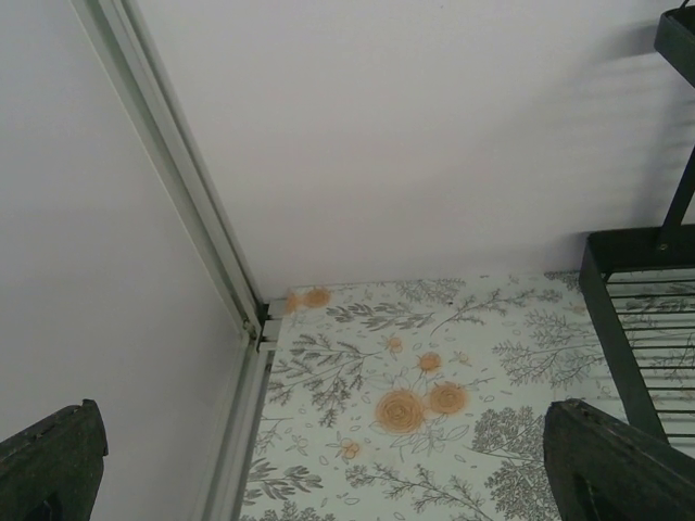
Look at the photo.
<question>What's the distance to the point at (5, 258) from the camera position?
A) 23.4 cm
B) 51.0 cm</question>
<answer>A</answer>
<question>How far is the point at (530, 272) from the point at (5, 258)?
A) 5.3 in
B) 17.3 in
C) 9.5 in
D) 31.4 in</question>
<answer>B</answer>
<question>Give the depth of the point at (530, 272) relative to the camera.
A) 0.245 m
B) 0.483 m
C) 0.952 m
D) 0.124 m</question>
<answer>B</answer>
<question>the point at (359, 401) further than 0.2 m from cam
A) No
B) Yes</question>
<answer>B</answer>
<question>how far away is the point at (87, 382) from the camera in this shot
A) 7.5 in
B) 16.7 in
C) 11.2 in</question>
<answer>C</answer>
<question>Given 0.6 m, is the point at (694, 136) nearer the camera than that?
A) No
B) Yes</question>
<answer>B</answer>
